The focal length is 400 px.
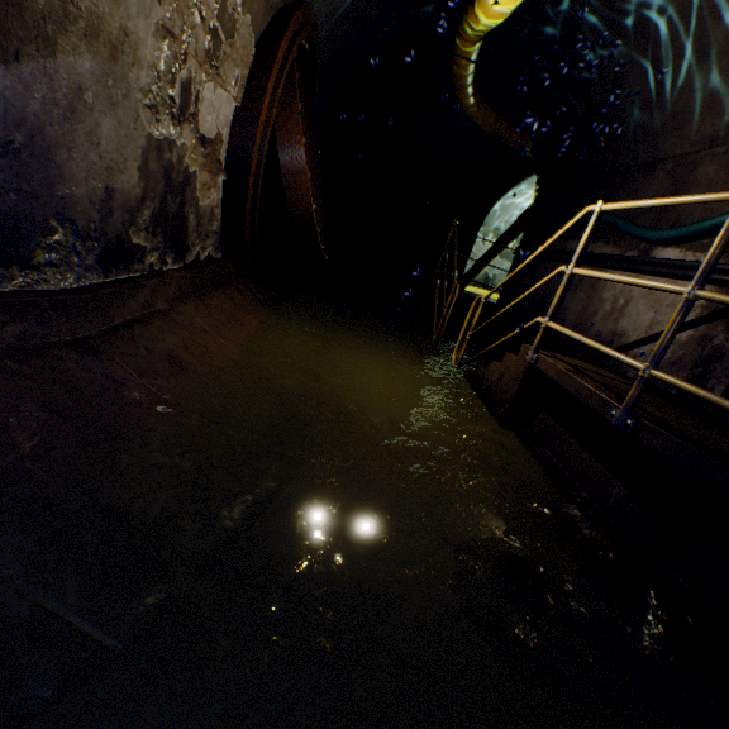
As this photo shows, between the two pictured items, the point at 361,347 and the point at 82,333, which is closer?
the point at 82,333

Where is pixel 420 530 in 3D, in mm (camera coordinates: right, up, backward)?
(330, -978, -2340)

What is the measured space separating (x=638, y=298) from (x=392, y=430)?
10.6 feet

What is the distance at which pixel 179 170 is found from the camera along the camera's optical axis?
3.07 m

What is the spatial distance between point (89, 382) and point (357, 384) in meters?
2.64

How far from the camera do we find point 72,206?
206 centimetres

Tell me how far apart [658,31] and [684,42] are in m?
0.36

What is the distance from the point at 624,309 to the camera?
15.3ft

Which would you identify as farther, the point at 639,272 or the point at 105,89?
the point at 639,272

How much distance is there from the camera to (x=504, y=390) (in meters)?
3.89

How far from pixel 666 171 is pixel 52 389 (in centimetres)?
593

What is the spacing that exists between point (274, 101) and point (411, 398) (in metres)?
3.24

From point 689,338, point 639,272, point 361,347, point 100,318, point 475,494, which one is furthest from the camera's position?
point 361,347

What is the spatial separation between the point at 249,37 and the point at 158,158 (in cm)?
174

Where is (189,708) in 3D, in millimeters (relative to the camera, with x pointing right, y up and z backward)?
(-533, -1049, -1203)

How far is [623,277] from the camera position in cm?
271

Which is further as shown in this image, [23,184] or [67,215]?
[67,215]

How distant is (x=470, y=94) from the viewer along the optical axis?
7.85 meters

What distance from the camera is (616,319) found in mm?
4747

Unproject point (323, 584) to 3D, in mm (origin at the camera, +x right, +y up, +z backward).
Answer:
(-183, -985, -1781)

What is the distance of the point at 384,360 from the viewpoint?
5.54 metres

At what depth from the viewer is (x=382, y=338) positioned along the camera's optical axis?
675 cm

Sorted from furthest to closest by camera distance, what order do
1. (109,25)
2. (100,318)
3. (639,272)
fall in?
1. (639,272)
2. (100,318)
3. (109,25)
